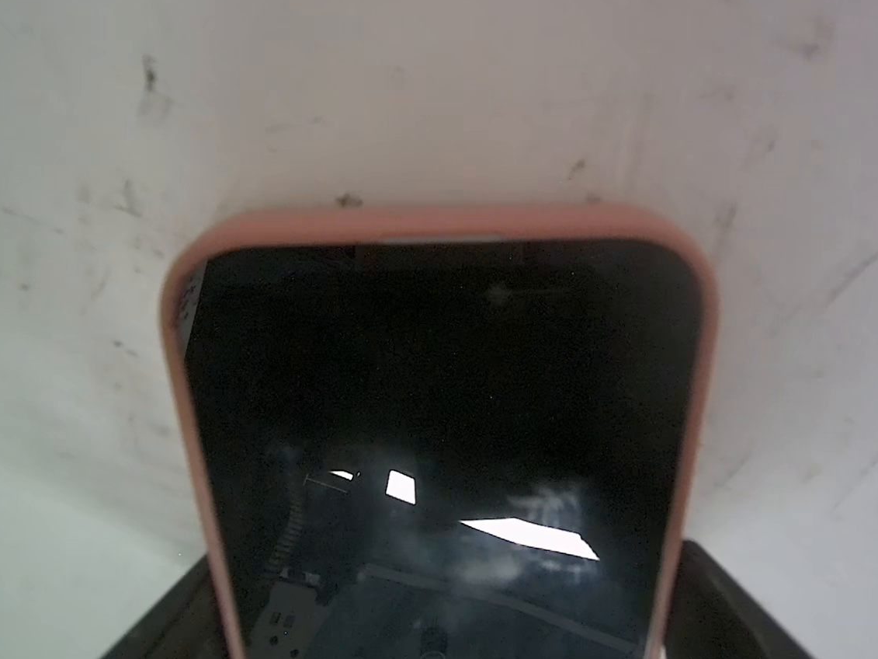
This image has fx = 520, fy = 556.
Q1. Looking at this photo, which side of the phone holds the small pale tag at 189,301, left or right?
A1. left

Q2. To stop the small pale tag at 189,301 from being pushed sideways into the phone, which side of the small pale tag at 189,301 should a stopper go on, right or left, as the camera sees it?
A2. right

